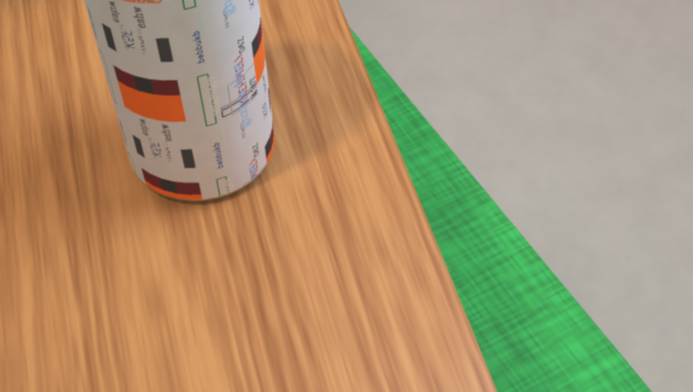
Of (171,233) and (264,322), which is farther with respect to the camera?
(171,233)

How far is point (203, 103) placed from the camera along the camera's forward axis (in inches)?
16.21

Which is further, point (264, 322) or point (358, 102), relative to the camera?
point (358, 102)

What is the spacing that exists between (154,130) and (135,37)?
51 millimetres

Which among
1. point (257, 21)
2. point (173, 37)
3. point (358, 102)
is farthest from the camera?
point (358, 102)

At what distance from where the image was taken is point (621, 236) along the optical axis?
5.222ft

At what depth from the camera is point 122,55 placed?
0.395 m

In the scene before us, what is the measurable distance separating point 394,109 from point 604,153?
40.18 inches

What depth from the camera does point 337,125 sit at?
0.488 meters

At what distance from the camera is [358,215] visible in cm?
45.5

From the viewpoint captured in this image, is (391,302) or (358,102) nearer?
(391,302)

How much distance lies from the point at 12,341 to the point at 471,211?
1.146 feet

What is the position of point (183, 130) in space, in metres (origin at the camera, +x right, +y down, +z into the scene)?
(-0.065, -0.026, 0.421)

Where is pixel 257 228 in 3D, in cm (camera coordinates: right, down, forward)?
(-3.9, 1.4, 45.2)

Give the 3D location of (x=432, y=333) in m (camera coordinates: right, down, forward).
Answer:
(0.034, 0.055, 0.417)

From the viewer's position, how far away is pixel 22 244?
45.0 centimetres

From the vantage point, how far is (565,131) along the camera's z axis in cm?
172.7

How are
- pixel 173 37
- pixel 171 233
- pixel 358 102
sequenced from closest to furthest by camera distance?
pixel 173 37, pixel 171 233, pixel 358 102

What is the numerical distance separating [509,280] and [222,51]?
316 mm

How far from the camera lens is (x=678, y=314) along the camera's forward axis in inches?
59.21

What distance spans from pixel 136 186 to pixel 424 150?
297 millimetres

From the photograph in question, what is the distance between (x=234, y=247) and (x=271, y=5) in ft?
0.507

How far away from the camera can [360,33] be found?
1886 millimetres
